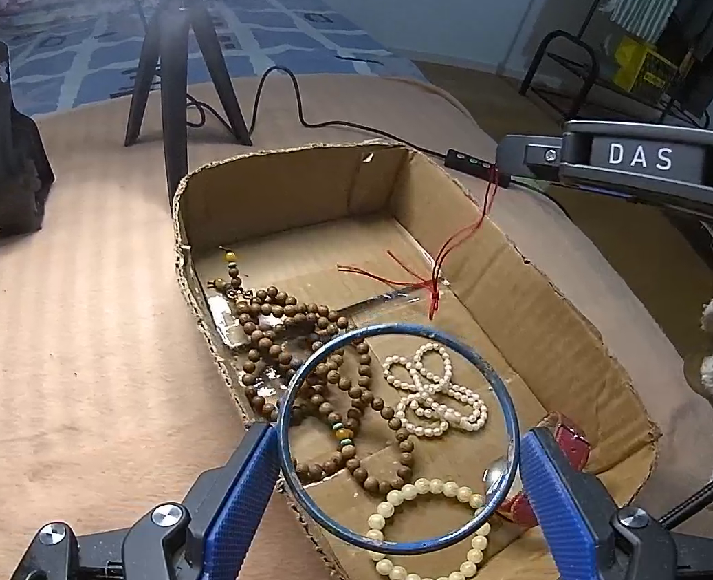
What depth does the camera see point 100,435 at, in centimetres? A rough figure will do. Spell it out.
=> eighteen centimetres
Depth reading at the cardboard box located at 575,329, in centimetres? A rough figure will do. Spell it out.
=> twenty-one centimetres
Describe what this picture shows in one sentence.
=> A gripper with blue-padded fingers holds a blue ring over an open cardboard box containing brown and cream beaded jewelry, a red cord and a red-banded item, with a tripod standing behind the box.
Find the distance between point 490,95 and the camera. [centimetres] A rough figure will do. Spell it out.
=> one hundred fifty-seven centimetres
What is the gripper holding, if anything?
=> A blue ring
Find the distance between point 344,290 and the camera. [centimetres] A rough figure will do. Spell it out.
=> twenty-six centimetres
